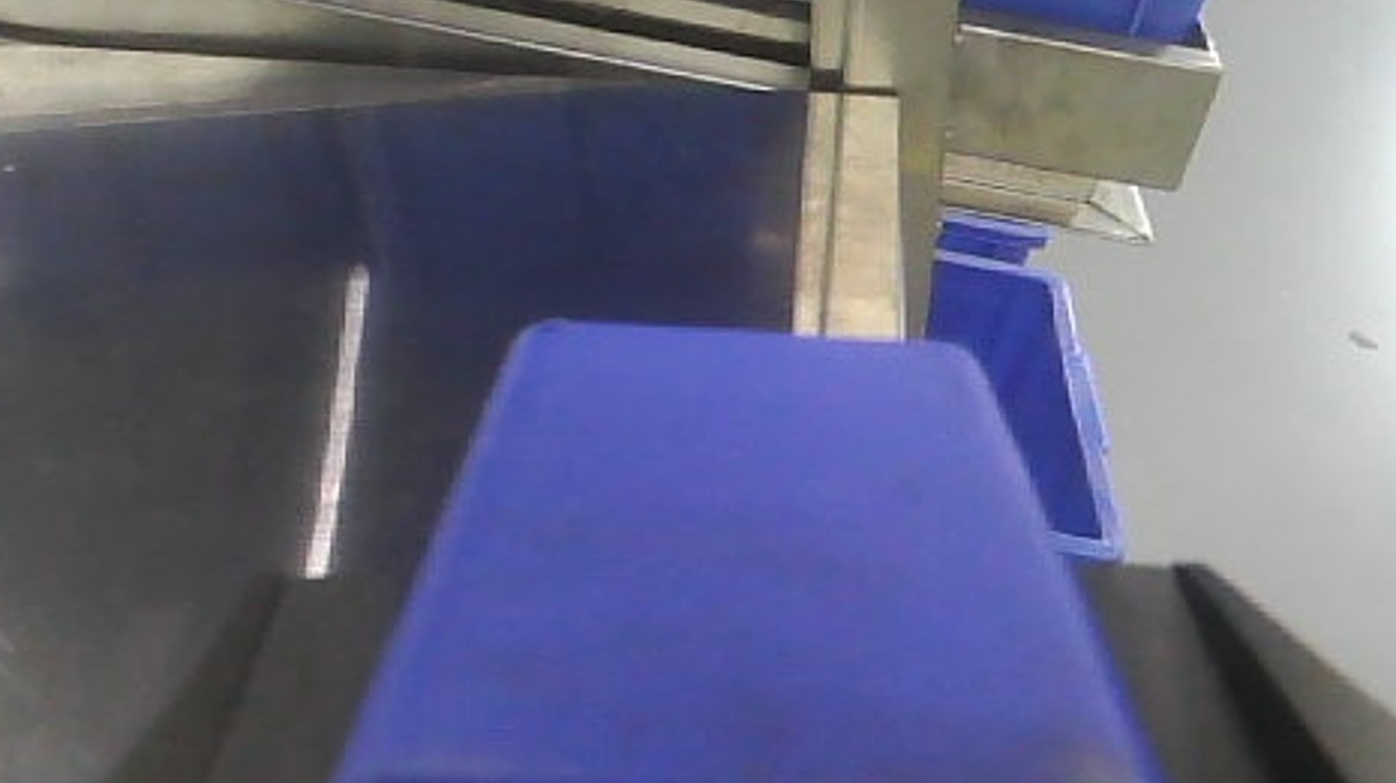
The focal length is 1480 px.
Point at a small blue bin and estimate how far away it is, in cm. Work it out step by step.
Location: (746, 736)
Opposite edges: (376, 679), (1115, 679)
Apparent size = 1115 − 376 = 739 px
Actual size ≈ 3.8 cm
Depth = focal length × actual size ÷ apparent size = 1480 × 3.8 ÷ 739 = 7.6 cm
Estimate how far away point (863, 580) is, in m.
0.09
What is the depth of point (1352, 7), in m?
2.63
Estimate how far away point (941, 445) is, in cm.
10.1
